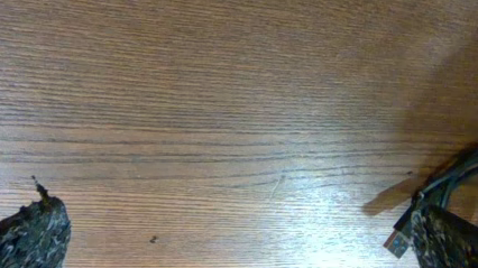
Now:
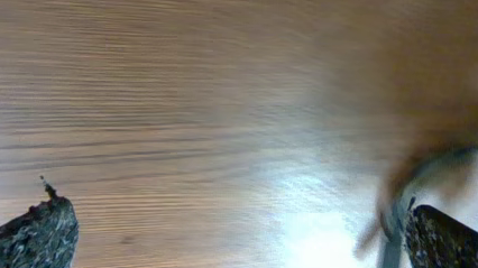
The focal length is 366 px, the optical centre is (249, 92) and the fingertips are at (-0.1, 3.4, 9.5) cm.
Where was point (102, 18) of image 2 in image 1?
[148, 21]
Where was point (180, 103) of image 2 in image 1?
[215, 108]
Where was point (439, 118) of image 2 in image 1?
[469, 138]
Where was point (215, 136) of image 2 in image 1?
[248, 142]
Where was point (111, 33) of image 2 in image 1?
[156, 35]
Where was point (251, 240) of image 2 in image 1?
[274, 248]
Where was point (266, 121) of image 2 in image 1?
[299, 130]
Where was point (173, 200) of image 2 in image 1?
[201, 203]
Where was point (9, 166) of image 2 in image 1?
[48, 159]
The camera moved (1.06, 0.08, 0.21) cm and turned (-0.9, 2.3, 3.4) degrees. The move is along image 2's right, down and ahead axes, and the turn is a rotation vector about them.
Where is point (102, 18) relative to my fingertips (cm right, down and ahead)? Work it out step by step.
In image 1: (148, 21)
Lens distortion: small
Corrected for the turn = (148, 21) rotated by (0.9, -2.3, -3.4) degrees = (127, 21)
Shift in x = 127 - 102 = 25 px
Pixels from centre = 127 - 249 = -122 px
Depth = (focal length * move right - pixels from centre * move ahead) / shift = (366 * 1.06 - (-122) * 0.21) / 25 = (387.96 - (-25.62)) / 25 = 413.58 / 25 = 16.5 cm
Right of the camera = (x - centre x) * depth / focal length = (102 - 249) * 16.5 / 366 = -6.6 cm
Down from the camera = (y - centre y) * depth / focal length = (18 - 92) * 16.5 / 366 = -3.3 cm
Offset = (right, down, depth) - fingertips = (-6.6, -3.3, 16.5) - (-0.1, 3.4, 9.5) = (-6.5, -6.7, 7.0) cm
Would closing now pinch that exact spot? no
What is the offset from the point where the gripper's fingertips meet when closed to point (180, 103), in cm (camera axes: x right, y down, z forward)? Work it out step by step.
In image 1: (215, 108)
Lens distortion: small
Corrected for the turn = (215, 108) rotated by (0.9, -2.3, -3.4) degrees = (201, 105)
Shift in x = 201 - 180 = 21 px
Pixels from centre = 201 - 249 = -48 px
Depth = (focal length * move right - pixels from centre * move ahead) / shift = (366 * 1.06 - (-48) * 0.21) / 21 = (387.96 - (-10.08)) / 21 = 398.04 / 21 = 19.0 cm
Right of the camera = (x - centre x) * depth / focal length = (180 - 249) * 19.0 / 366 = -3.6 cm
Down from the camera = (y - centre y) * depth / focal length = (103 - 92) * 19.0 / 366 = 0.6 cm
Offset = (right, down, depth) - fingertips = (-3.6, 0.6, 19.0) - (-0.1, 3.4, 9.5) = (-3.5, -2.8, 9.5) cm
Would closing now pinch that exact spot? no
